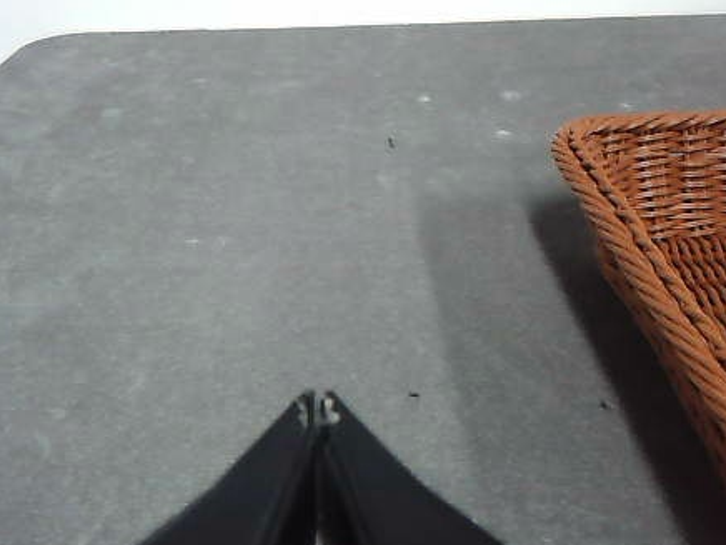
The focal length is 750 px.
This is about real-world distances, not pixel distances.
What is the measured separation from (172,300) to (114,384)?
6.2 cm

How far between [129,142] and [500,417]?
346mm

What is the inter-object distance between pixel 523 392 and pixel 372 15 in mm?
541

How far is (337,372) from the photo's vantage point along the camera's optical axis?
32.1 cm

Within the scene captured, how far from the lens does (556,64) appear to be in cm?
64.7

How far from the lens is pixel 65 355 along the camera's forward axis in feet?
1.080

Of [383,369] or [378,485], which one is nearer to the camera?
[378,485]

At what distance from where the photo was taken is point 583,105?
56.7 centimetres

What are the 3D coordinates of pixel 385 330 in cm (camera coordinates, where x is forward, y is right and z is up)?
(34.4, 1.0, -2.7)

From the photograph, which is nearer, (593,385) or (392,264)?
(593,385)

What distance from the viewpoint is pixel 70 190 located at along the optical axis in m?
0.462

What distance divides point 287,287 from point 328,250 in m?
0.040

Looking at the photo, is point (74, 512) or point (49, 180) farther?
point (49, 180)

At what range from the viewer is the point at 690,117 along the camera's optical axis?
0.381 metres

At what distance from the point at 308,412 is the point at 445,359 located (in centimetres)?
21.2

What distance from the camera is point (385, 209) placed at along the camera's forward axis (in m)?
0.440

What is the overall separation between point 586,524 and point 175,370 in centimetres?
17.2

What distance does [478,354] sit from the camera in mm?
331

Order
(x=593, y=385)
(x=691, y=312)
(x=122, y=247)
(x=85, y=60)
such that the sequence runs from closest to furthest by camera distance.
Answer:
(x=691, y=312) → (x=593, y=385) → (x=122, y=247) → (x=85, y=60)

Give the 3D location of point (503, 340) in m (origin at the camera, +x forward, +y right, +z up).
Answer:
(0.338, 0.062, -0.030)

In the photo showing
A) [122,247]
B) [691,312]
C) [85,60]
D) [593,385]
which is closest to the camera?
[691,312]

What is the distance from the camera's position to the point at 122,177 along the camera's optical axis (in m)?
0.477

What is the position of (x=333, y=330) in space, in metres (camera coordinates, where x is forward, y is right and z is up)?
(0.344, -0.013, -0.027)
